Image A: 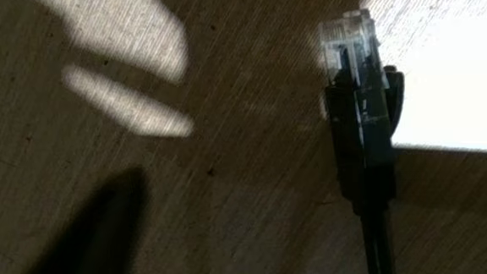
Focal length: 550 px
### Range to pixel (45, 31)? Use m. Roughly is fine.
0.14 metres

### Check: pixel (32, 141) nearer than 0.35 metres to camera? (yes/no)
yes

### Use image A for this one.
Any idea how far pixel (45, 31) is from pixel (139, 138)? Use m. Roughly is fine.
0.03 metres

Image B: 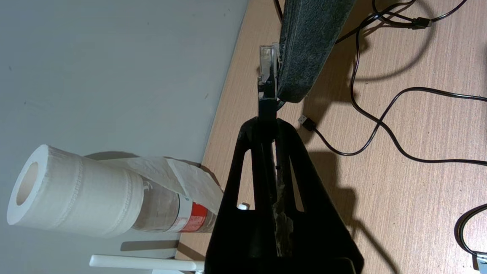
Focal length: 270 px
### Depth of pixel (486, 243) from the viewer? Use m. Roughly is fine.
0.28 metres

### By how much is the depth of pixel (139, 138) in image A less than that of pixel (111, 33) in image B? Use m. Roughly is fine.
0.24 metres

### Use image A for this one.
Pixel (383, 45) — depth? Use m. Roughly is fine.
0.12 metres

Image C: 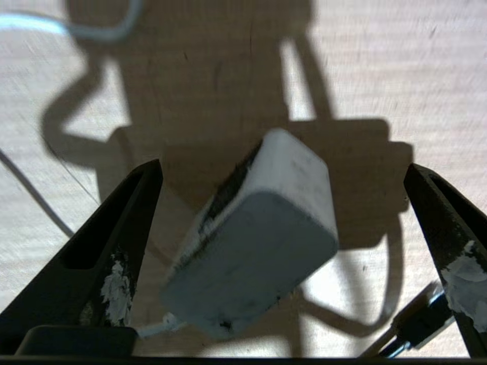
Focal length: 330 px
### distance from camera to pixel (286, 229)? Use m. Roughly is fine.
0.08 metres

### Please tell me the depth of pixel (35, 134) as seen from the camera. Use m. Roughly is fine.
0.13 metres

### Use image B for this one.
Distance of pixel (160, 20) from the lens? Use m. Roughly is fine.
0.44 metres

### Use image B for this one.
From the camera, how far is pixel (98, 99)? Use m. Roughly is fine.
0.37 metres

